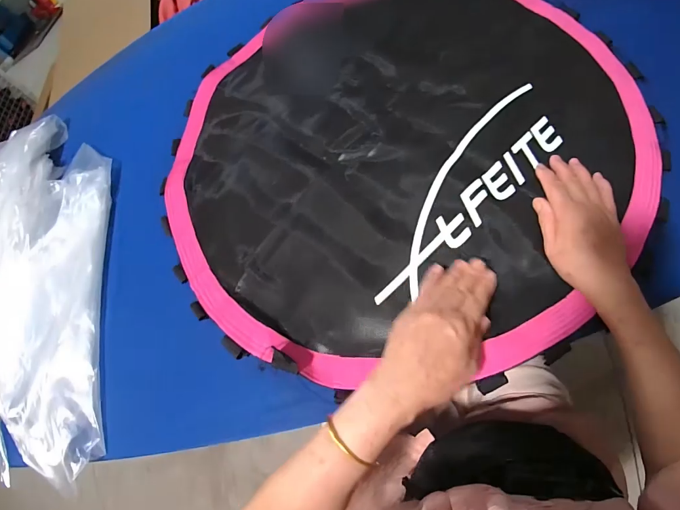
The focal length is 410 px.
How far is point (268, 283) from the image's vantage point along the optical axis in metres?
0.499

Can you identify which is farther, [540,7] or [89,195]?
[89,195]

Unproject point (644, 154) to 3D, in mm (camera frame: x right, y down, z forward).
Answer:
(382, -138, 398)

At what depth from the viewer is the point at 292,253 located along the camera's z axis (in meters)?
0.506

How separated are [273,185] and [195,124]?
239 mm

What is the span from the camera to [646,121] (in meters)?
0.410

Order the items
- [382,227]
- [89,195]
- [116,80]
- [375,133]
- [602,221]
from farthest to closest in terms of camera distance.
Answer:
[116,80] → [89,195] → [375,133] → [382,227] → [602,221]

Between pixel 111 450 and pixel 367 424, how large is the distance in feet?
1.553

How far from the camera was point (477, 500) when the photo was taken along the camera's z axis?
0.280 meters

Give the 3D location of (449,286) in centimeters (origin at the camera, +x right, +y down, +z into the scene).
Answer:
(11.1, 3.3, 40.3)

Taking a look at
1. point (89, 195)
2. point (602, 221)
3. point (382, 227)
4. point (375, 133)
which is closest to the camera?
point (602, 221)

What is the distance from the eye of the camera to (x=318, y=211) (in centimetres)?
51.7

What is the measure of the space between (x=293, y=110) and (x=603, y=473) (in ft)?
2.135

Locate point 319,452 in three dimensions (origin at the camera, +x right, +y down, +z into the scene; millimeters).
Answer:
(-24, 178, 336)

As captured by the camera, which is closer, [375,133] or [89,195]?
[375,133]

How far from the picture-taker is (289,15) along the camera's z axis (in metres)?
0.690

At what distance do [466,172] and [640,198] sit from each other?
223mm

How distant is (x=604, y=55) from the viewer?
0.462 meters

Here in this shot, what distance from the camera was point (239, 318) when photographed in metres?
0.483

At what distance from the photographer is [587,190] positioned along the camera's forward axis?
15.41 inches

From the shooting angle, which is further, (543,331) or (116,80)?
(116,80)

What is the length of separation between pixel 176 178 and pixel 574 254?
22.80 inches

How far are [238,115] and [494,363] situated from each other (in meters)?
0.541
